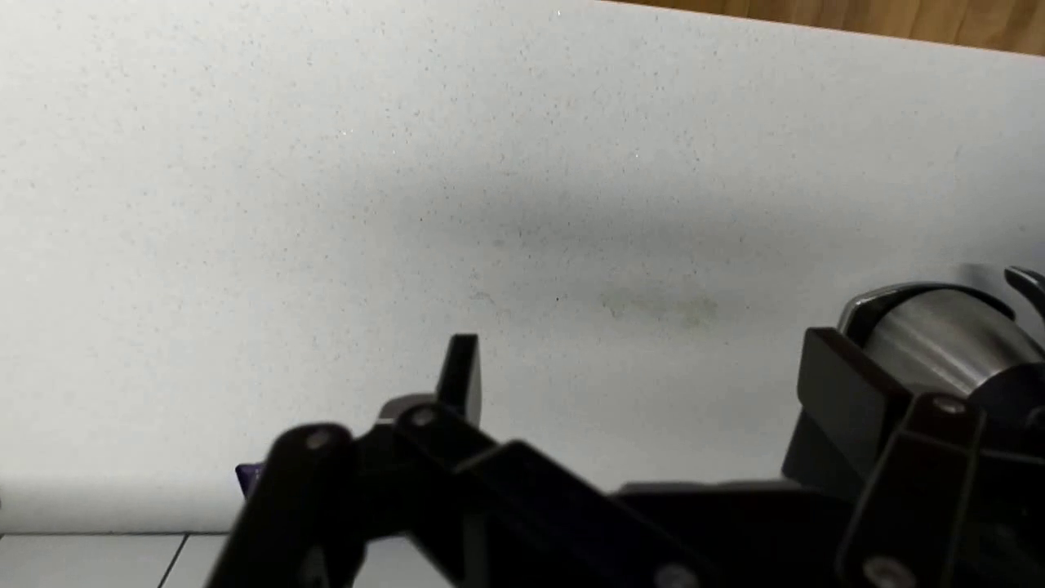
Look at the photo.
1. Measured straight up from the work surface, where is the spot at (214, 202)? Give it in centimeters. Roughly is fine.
About 0 cm
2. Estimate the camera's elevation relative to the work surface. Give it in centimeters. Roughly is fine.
About 57 cm
